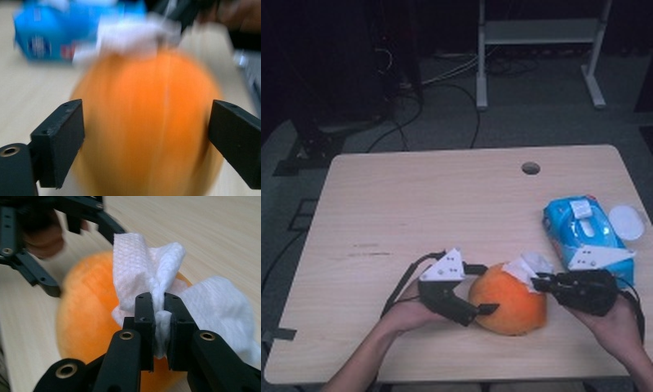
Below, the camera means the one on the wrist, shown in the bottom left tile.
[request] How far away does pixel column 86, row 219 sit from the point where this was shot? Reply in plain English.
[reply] The camera is 18.2 cm from pixel column 86, row 219.
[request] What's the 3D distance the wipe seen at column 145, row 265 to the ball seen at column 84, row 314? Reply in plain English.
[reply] Approximately 4.8 cm.
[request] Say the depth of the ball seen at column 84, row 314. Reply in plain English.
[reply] It's 11.1 cm away.
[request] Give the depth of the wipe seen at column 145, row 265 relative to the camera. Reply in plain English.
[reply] The wipe seen at column 145, row 265 sits about 10.9 cm away.
